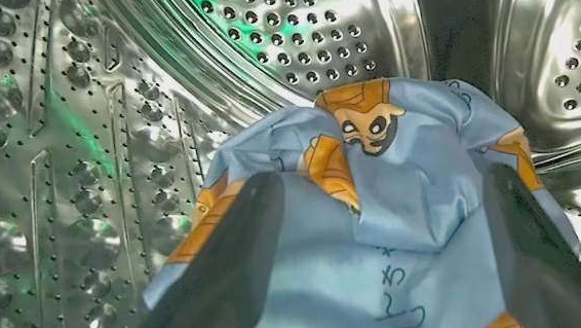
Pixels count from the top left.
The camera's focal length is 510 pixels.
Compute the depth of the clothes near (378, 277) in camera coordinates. about 18.0cm
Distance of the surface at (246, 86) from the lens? about 40.6cm
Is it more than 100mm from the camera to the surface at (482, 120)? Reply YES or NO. YES
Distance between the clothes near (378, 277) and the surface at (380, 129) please about 5.8cm
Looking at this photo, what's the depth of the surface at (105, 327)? about 27.7cm
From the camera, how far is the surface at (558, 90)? about 32.7cm
